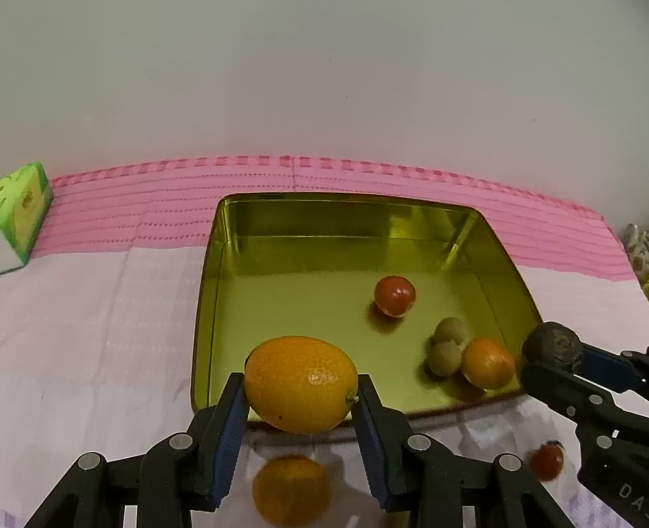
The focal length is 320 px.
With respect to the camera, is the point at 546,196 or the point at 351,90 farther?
the point at 546,196

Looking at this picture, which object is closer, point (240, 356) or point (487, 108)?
point (240, 356)

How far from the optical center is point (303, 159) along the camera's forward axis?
36.5 centimetres

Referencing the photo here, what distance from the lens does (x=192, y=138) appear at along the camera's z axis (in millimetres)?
331

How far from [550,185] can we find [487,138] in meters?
0.17

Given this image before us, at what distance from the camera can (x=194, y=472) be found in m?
0.06

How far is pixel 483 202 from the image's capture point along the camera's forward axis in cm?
36.8

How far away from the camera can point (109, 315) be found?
19.8 cm

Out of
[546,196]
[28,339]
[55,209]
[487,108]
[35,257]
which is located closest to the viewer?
[28,339]

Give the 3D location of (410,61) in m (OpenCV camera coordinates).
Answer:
(0.100, -0.229, 0.292)

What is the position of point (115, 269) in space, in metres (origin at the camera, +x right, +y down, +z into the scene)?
(-0.179, 0.001, 0.228)

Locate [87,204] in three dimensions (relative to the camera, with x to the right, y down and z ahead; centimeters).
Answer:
(-27.0, -7.8, 28.4)

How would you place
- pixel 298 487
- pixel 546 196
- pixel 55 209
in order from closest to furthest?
pixel 298 487 < pixel 55 209 < pixel 546 196

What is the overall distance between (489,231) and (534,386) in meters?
0.16

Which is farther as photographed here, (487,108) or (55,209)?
(487,108)

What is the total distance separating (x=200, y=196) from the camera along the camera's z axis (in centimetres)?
30.5

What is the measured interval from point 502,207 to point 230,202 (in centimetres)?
34.1

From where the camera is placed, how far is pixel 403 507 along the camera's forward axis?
0.06 meters

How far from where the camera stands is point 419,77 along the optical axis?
1.002 feet

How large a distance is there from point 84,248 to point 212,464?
27.9cm

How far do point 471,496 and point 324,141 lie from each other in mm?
366

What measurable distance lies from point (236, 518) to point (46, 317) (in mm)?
220

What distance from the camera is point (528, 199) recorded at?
15.51 inches
